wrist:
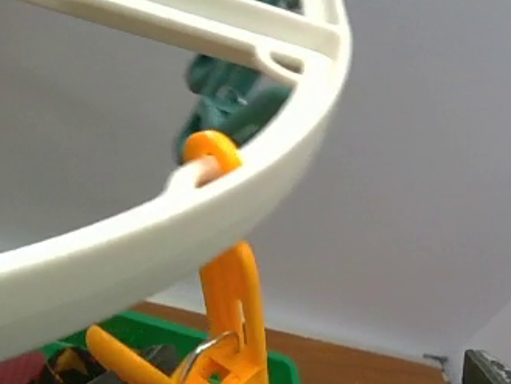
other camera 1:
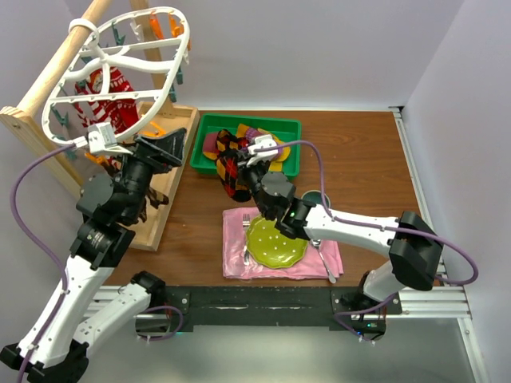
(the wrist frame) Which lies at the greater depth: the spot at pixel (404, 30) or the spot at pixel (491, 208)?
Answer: the spot at pixel (491, 208)
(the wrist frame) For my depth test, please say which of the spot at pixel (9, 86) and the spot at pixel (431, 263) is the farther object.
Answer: the spot at pixel (431, 263)
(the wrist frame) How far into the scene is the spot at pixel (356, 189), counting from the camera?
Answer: roughly 31.1 inches
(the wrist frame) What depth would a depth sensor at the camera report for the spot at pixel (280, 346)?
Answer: roughly 33.3 inches
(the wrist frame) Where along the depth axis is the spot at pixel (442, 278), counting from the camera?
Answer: roughly 36.7 inches
